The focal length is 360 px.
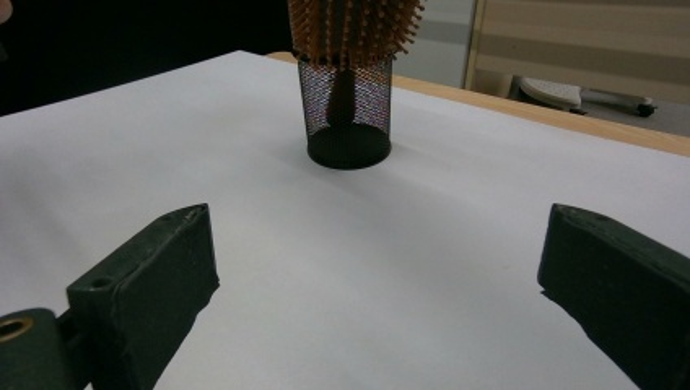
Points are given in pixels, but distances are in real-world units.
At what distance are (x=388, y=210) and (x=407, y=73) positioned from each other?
147.4cm

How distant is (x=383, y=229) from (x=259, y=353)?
0.117 meters

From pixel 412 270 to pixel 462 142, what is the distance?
0.181 m

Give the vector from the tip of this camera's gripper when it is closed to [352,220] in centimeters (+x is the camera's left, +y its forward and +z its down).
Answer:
(0.3, 15.3, 1.3)

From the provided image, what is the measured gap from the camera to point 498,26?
130.8 centimetres

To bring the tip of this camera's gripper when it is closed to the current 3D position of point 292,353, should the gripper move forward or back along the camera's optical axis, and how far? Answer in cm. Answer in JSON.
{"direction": "forward", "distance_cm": 7.1}

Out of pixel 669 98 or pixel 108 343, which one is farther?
pixel 669 98

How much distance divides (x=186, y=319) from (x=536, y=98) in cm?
204.5

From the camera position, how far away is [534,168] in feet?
1.020

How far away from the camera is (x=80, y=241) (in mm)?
258

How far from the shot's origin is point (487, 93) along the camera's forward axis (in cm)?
168.7

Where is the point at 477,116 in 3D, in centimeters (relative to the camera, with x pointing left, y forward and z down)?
(-15.1, 40.0, -8.9)

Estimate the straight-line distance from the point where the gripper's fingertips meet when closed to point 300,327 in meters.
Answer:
0.111

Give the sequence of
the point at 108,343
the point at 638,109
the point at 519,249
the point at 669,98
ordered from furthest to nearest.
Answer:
the point at 638,109
the point at 669,98
the point at 519,249
the point at 108,343

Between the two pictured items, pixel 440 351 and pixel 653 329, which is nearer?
pixel 653 329

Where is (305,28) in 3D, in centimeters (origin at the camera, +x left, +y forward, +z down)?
(2.4, 22.0, -10.4)

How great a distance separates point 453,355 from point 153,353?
154mm

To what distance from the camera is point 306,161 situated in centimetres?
33.6

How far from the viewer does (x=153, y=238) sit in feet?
0.230

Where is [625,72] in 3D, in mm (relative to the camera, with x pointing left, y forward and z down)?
(-907, 1131, -396)

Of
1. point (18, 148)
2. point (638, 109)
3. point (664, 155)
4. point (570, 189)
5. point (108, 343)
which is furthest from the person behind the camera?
point (638, 109)

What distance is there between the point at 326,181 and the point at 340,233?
0.068 metres

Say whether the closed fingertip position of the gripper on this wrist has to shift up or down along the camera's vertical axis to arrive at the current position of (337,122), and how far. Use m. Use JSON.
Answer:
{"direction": "up", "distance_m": 0.067}

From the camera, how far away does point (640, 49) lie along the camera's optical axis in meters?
1.080

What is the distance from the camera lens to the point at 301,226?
0.861ft

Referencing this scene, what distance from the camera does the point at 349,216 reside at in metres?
0.269

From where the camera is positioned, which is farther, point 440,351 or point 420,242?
point 420,242
